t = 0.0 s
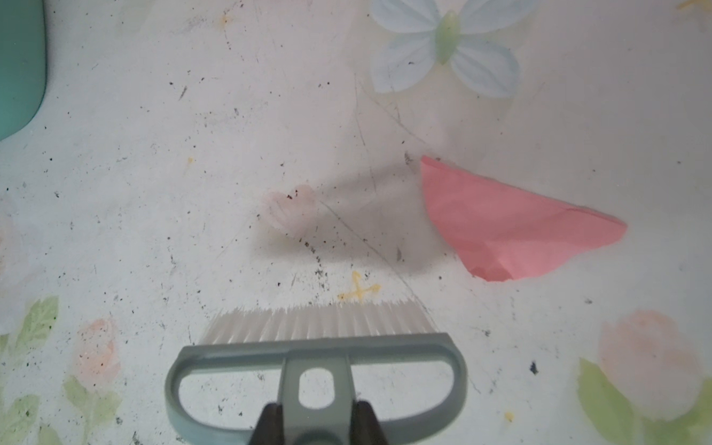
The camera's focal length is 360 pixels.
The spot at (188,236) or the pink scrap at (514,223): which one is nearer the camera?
pink scrap at (514,223)
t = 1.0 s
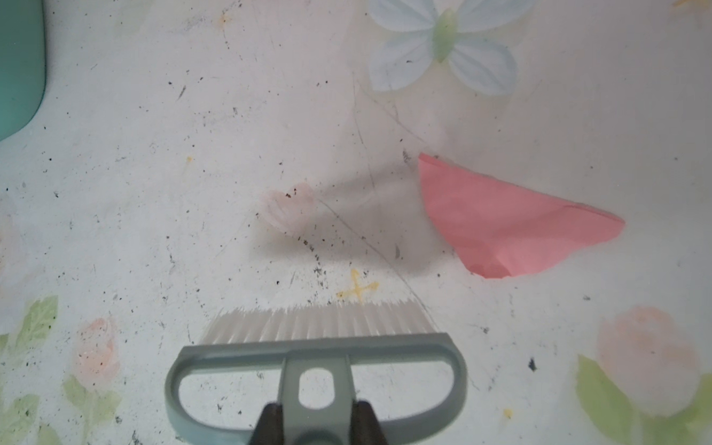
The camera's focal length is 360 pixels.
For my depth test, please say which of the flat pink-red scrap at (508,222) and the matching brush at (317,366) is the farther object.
flat pink-red scrap
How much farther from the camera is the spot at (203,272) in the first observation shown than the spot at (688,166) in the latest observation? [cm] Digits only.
4.0
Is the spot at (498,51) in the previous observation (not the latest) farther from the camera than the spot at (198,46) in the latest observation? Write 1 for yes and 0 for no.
0
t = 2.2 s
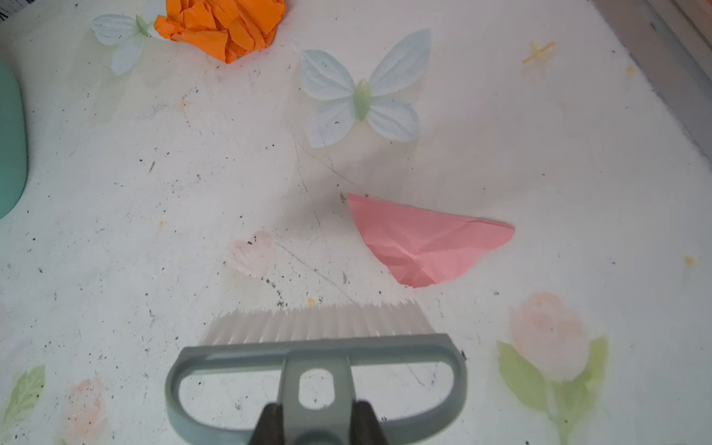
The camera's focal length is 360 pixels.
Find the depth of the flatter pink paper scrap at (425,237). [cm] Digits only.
24.3
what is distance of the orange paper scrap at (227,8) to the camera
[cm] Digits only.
29.7
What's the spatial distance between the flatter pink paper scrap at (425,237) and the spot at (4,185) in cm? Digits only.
37.1
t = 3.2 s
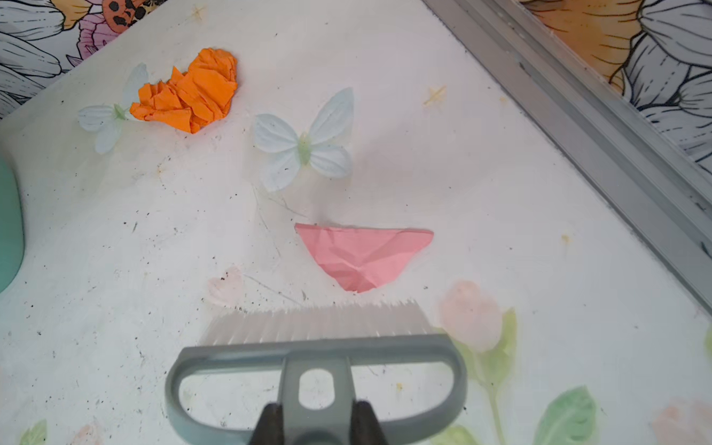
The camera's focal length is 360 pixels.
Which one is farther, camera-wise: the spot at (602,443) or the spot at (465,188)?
spot at (465,188)
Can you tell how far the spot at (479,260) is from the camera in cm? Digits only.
27.7
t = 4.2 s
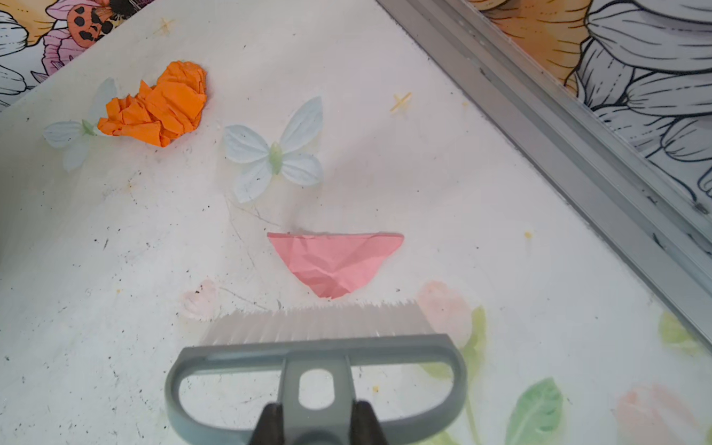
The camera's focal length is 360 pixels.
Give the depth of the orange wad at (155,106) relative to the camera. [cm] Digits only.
35.3
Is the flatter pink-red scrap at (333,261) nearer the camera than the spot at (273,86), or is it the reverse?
flatter pink-red scrap at (333,261)
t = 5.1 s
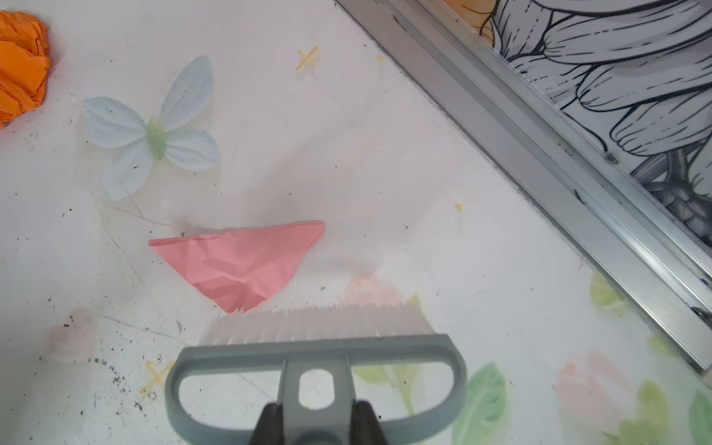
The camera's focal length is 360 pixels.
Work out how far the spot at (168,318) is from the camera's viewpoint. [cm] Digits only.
22.3
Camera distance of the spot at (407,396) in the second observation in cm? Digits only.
20.4
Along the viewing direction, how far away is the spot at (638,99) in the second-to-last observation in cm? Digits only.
30.8
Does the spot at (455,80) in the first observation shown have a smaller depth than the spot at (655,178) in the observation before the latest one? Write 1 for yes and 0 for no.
1
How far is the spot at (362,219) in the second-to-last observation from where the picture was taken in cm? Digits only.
30.2
